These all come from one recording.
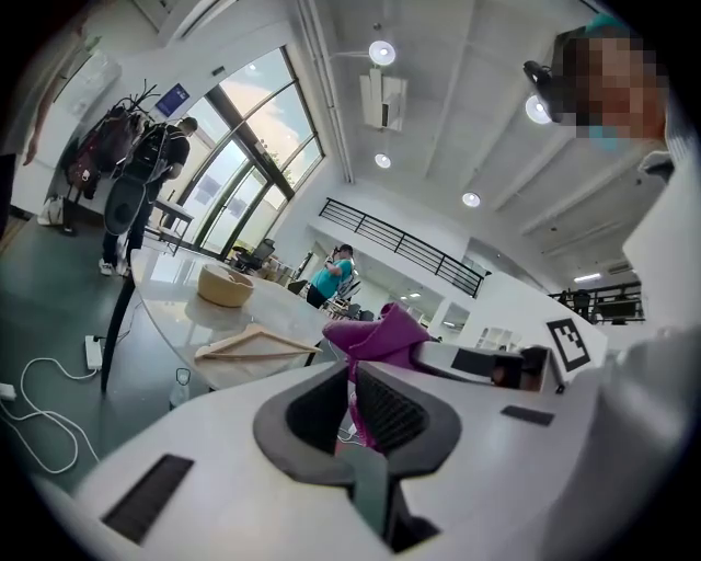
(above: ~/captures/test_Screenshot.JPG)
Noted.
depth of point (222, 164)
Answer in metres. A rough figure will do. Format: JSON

{"answer_m": 2.4}

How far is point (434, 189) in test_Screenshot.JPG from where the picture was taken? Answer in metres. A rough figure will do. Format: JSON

{"answer_m": 5.4}

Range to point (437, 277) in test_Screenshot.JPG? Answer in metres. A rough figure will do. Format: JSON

{"answer_m": 5.0}

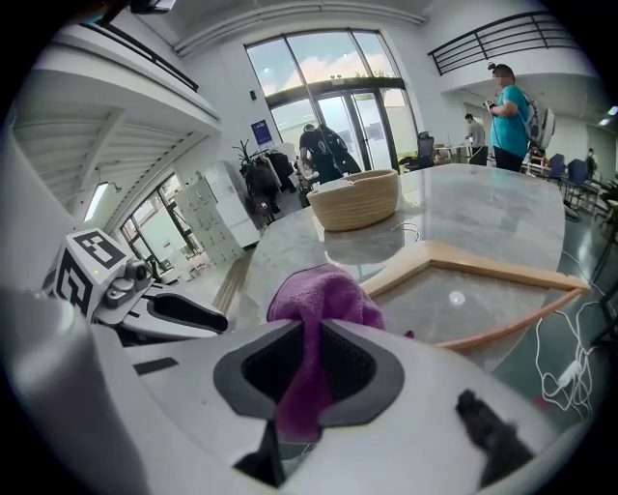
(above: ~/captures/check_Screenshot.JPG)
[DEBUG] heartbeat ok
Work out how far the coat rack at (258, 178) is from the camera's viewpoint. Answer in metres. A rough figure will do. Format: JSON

{"answer_m": 2.1}

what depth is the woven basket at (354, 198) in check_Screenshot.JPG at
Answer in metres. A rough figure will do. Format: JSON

{"answer_m": 0.3}

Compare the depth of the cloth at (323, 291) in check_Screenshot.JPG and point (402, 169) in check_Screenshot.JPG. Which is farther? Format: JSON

{"answer": "point (402, 169) in check_Screenshot.JPG"}

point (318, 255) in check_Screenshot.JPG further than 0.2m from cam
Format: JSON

{"answer": true}

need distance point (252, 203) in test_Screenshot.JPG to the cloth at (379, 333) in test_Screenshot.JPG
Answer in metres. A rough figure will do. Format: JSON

{"answer_m": 4.7}

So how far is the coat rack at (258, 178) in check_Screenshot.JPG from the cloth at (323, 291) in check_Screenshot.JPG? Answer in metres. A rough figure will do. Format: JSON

{"answer_m": 2.5}

